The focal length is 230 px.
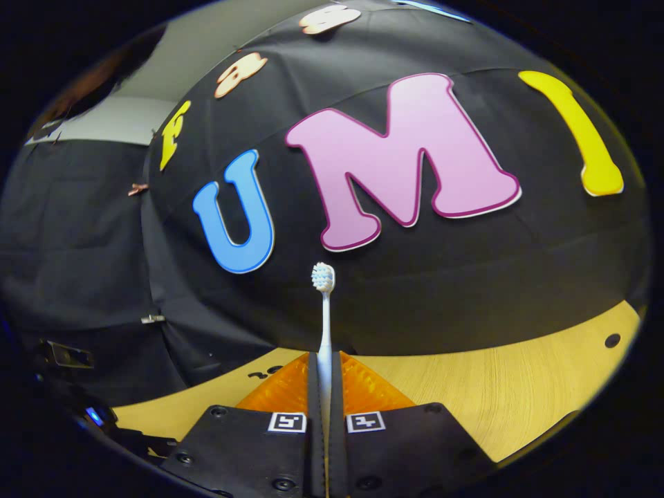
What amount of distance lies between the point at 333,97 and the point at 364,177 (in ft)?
0.681

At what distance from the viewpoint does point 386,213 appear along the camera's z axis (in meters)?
0.347

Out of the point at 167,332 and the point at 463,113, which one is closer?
the point at 463,113

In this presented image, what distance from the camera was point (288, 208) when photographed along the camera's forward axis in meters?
0.438

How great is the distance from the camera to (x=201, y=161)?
1.826 ft

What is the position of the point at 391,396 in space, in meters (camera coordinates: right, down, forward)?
(0.029, 0.077, 0.079)

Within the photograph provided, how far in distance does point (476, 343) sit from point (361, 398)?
0.389 metres

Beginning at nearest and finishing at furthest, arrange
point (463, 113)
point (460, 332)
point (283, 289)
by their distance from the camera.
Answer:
point (463, 113), point (460, 332), point (283, 289)

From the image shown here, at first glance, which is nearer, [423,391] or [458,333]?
[423,391]

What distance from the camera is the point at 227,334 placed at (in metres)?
0.668

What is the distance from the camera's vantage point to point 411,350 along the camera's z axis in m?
0.417

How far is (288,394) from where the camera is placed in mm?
82

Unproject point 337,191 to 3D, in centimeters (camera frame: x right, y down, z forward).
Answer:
(1.0, -11.5, 37.8)

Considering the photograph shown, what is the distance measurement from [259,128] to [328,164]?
0.766 feet

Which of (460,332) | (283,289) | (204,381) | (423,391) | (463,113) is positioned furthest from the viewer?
(204,381)

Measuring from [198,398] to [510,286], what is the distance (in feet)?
2.531

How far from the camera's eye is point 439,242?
0.319 meters

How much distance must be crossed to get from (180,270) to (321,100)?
0.780 m

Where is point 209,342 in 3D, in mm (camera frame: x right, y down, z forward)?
(-453, 394, 665)

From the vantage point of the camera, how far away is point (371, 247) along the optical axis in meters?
0.379

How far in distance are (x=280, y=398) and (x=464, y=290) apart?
13.47 inches

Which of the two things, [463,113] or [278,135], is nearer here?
[463,113]

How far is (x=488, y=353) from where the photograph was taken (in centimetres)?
30.6
